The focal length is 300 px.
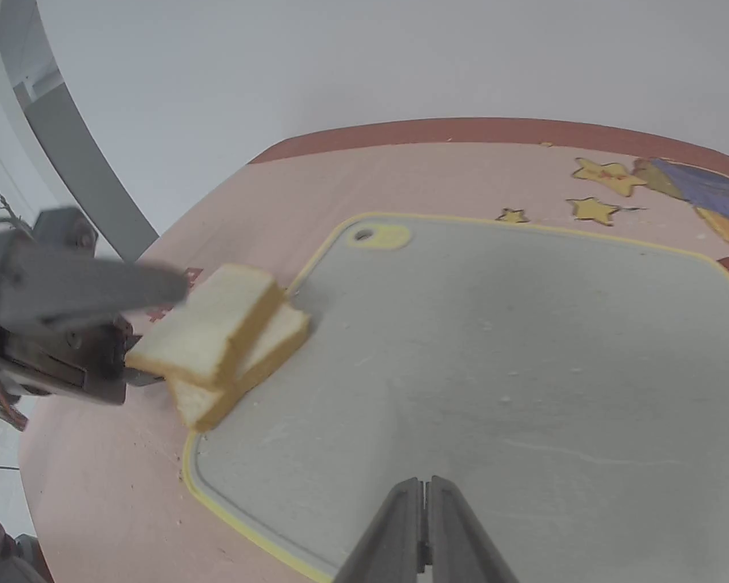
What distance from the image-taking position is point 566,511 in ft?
0.210

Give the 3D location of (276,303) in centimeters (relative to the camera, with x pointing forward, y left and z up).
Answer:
(14.9, 4.4, -0.5)

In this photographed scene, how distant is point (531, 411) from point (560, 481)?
0.028 m

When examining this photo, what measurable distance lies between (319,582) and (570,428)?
0.106 metres

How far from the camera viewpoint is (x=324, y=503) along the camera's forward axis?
94 millimetres

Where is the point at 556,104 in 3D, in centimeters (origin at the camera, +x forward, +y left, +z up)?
(28.6, -21.9, 23.9)

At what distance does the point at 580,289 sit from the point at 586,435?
7.5cm

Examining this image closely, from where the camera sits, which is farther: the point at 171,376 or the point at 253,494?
the point at 171,376

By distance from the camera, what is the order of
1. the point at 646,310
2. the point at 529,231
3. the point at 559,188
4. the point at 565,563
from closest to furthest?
the point at 565,563
the point at 646,310
the point at 529,231
the point at 559,188

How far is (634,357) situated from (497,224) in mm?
113

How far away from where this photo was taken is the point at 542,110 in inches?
11.82

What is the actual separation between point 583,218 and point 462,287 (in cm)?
10.5

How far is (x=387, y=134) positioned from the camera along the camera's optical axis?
0.375 m

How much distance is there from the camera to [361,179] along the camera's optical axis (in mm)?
283

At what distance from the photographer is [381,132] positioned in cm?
38.7

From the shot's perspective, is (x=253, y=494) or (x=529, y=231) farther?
(x=529, y=231)

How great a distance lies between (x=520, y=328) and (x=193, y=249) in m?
0.311

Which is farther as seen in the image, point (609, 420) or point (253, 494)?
point (253, 494)

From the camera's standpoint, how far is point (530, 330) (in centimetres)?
11.6

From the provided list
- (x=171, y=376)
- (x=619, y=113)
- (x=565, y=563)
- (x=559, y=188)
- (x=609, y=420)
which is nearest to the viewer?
(x=565, y=563)

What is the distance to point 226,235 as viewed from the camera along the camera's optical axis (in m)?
0.292

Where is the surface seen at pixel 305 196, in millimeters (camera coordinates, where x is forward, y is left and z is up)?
(291, 59, 92)

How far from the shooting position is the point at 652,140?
0.224 meters
